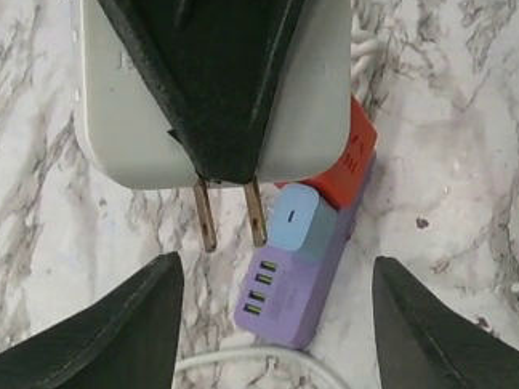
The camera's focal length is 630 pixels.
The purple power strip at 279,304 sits 27.9 cm from the gripper's fingertips.
